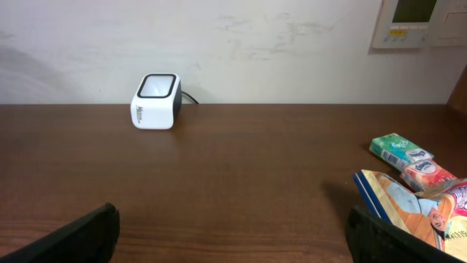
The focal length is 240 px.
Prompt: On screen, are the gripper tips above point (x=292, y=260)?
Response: yes

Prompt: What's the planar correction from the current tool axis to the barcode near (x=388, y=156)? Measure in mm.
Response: right 259; down 130

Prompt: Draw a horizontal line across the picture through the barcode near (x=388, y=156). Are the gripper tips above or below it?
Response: below

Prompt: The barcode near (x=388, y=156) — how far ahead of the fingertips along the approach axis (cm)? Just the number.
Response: 26.8

